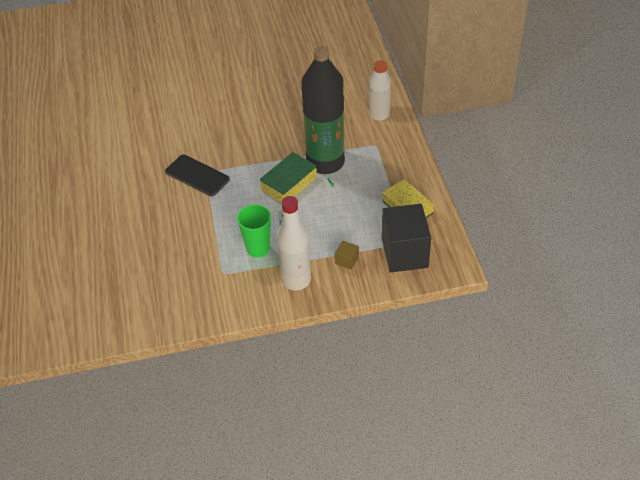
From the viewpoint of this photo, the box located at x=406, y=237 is one hundred eighty-one centimetres away.
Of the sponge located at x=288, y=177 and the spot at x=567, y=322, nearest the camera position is the sponge located at x=288, y=177.
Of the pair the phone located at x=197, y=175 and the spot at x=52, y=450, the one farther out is the spot at x=52, y=450.
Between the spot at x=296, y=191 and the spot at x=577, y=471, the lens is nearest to the spot at x=296, y=191.
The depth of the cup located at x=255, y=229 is one hundred eighty-three centimetres.
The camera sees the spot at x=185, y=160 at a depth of two hundred ten centimetres.
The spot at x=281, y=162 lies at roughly two hundred four centimetres from the camera.
